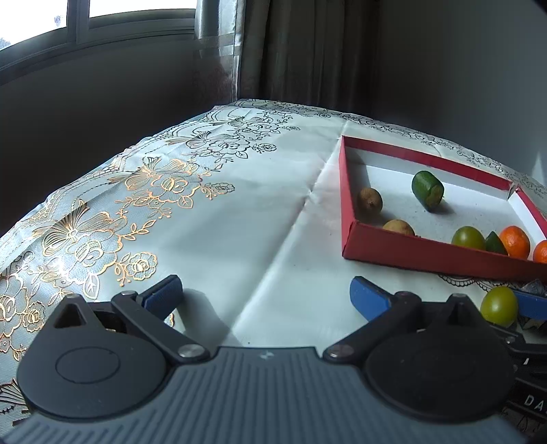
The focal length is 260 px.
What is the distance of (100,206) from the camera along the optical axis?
21.9cm

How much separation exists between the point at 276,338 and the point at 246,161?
0.739 feet

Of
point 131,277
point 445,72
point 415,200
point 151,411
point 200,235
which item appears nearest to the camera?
point 151,411

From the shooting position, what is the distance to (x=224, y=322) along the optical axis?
0.448 feet

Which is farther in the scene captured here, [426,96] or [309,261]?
[426,96]

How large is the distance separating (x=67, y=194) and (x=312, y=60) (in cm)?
82.0

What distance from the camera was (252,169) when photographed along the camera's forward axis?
0.953 feet

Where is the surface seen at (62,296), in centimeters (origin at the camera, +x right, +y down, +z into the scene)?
(-14.3, 5.6, 12.9)

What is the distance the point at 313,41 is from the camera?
701mm

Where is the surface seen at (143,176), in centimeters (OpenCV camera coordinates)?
(-14.3, -4.6, 26.9)

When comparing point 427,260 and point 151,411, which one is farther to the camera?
point 427,260

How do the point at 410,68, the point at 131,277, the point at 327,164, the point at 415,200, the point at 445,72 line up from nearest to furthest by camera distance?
the point at 131,277
the point at 415,200
the point at 327,164
the point at 445,72
the point at 410,68

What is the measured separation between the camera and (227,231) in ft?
0.66

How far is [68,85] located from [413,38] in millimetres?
1379

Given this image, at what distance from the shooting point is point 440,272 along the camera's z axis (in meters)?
0.17

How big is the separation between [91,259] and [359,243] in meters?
0.20

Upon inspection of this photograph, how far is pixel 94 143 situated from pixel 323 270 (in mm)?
722

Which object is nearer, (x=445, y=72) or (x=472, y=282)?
(x=472, y=282)

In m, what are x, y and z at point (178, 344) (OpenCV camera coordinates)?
(-0.025, 0.037, 0.064)

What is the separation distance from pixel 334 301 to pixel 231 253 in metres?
0.08

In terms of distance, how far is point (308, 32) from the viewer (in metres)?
0.67

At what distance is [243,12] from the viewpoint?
1.667ft

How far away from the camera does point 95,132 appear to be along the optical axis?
1.901 ft
